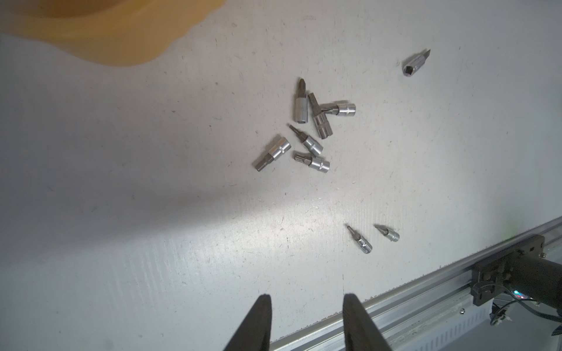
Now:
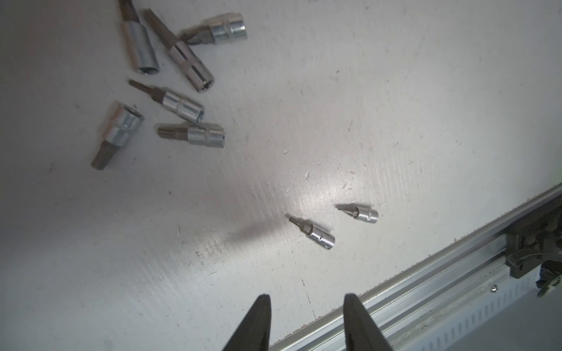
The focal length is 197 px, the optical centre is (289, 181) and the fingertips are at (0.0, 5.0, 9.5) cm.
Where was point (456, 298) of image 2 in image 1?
[437, 313]
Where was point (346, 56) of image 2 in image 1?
[396, 134]
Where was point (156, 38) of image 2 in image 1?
[310, 107]
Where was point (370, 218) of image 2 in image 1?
[394, 238]
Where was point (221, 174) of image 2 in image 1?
[316, 188]
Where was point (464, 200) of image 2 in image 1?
[448, 238]
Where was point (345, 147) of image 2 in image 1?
[386, 187]
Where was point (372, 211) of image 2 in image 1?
[395, 233]
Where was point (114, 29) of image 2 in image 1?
[289, 97]
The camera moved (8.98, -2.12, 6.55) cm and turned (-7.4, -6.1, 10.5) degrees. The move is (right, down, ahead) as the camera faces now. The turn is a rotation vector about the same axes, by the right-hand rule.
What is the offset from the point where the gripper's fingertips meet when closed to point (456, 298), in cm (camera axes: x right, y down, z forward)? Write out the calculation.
Match in image 1: (437, 313)
Lens distortion: small, but non-square pixels can throw off triangulation
Depth by eye ≈ 21.9 cm
Right of the camera ≈ 18.6 cm
Down from the camera ≈ 12.1 cm
From the fingertips = (right, down, depth) - fingertips = (18.6, 12.1, 21.9) - (0.0, 5.0, 9.5) = (18.6, 7.1, 12.4) cm
Between the fingers? no
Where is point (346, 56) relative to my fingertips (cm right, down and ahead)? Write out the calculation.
Match in image 1: (396, 134)
Lens distortion: small
With the camera's turn undone = (396, 134) rotated by (7.4, 6.1, -10.5) degrees = (417, 79)
Disparity in x = 417 - 346 = 71 px
Pixels from centre = 417 - 289 = 128 px
Depth = (focal length * move right - pixels from centre * move ahead) / disparity = (197 * 8.98 - 128 * 6.55) / 71 = (1769.06 - 838.4) / 71 = 930.66 / 71 = 13.1 cm
Right of the camera ≈ 3.8 cm
Down from the camera ≈ -7.8 cm
From the fingertips = (right, down, depth) - fingertips = (3.8, -7.8, 13.1) - (0.0, 5.0, 9.5) = (3.8, -12.8, 3.6) cm
Between the fingers? no
